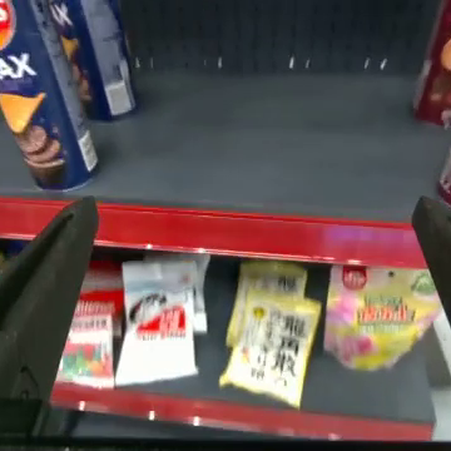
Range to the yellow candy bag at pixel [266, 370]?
around 26.8 in

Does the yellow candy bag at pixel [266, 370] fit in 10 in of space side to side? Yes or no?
yes

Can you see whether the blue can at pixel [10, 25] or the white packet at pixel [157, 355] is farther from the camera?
the white packet

